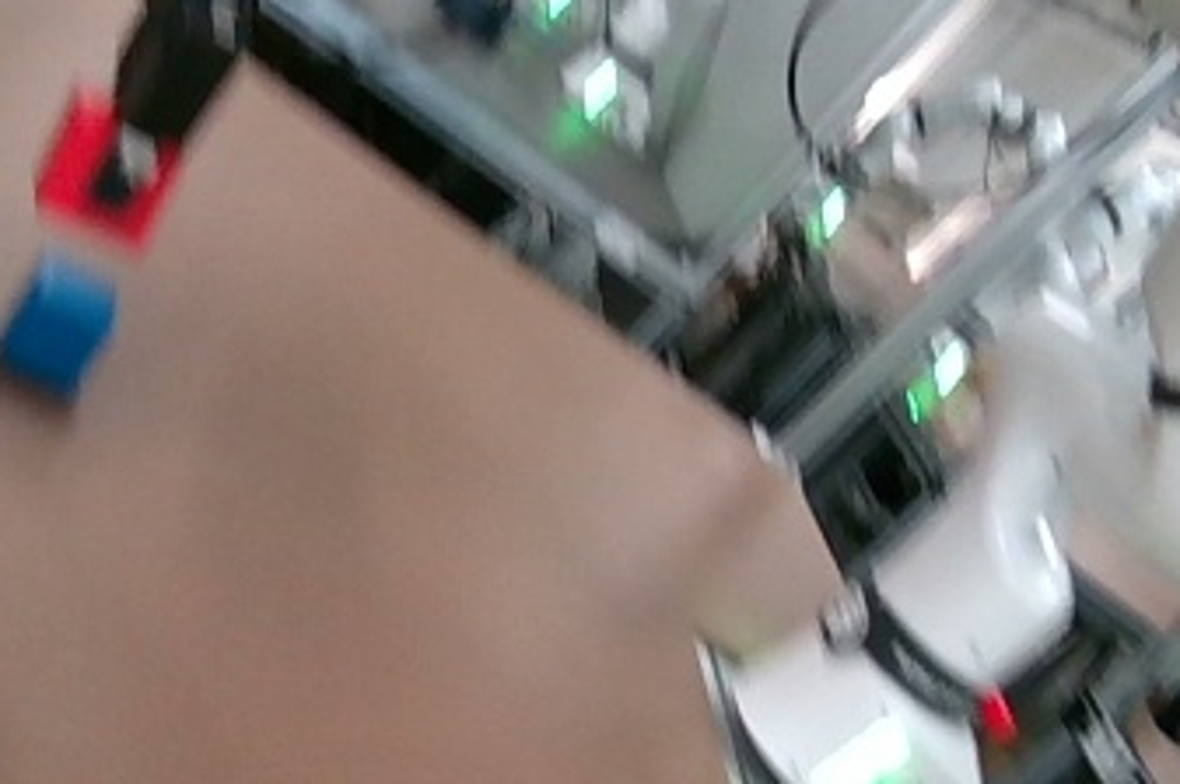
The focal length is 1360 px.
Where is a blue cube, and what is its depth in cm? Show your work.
Location: (64, 313)
Edges: (31, 385), (86, 275)
Size in the image = √((86 − 31)² + (385 − 275)²) = 123 px
True size ≈ 7.1 cm
Depth = focal length × true size ÷ size in the image = 1360 × 7.1 ÷ 123 = 78.5 cm
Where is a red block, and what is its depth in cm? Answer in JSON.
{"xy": [89, 127], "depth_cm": 60.7}
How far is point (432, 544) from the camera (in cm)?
91.7
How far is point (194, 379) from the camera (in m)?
0.879
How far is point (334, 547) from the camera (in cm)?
83.1
